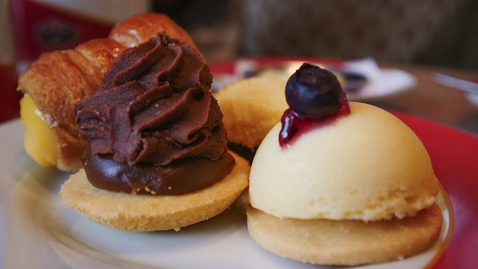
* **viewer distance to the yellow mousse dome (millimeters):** 140
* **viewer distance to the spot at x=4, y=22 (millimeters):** 234
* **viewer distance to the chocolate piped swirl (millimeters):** 153
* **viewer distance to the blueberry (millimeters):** 141
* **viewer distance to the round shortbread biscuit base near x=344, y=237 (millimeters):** 141
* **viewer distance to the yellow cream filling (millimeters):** 185
